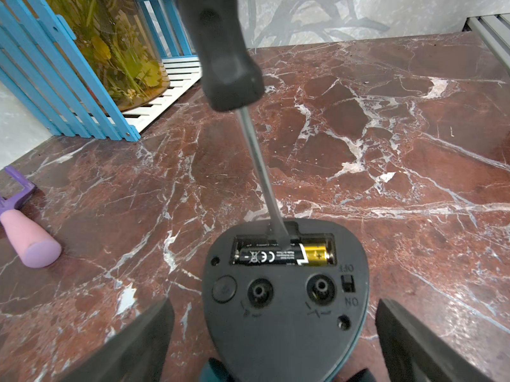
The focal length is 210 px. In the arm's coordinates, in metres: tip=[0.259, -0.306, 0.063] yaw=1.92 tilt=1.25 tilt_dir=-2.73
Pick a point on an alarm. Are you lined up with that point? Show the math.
Alarm: pixel (286, 330)
Spot straight below the gripper: (274, 312)
Error right in the image ≈ 0.005 m
Error up in the image ≈ -0.006 m
Image right, in the arm's axes = (cos(yaw), sin(yaw)) = (cos(1.92), sin(1.92)) = (-0.342, 0.940)
Image up, in the arm's axes = (-sin(yaw), cos(yaw)) = (-0.940, -0.342)
Move = error right · image right + error up · image up = 0.005 · (-0.342, 0.940) + (-0.006) · (-0.940, -0.342) = (0.004, 0.007) m
Goal = tip + move = (0.259, -0.306) + (0.004, 0.007) = (0.263, -0.299) m
Distance to move = √(0.004² + 0.007²) = 0.008 m
Lined up (within 0.02 m)? 0.008 < 0.02, so yes
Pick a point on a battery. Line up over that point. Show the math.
Battery: pixel (283, 255)
Spot straight below the gripper: (274, 312)
Error right in the image ≈ 0.005 m
Error up in the image ≈ 0.027 m
Image right, in the arm's axes = (cos(yaw), sin(yaw)) = (cos(1.92), sin(1.92)) = (-0.342, 0.940)
Image up, in the arm's axes = (-sin(yaw), cos(yaw)) = (-0.940, -0.342)
Move = error right · image right + error up · image up = 0.005 · (-0.342, 0.940) + 0.027 · (-0.940, -0.342) = (-0.027, -0.005) m
Goal = tip + move = (0.259, -0.306) + (-0.027, -0.005) = (0.232, -0.311) m
Distance to move = √((-0.027)² + (-0.005)²) = 0.027 m
Lined up already (within 0.02 m)? 0.027 ≥ 0.02, so no
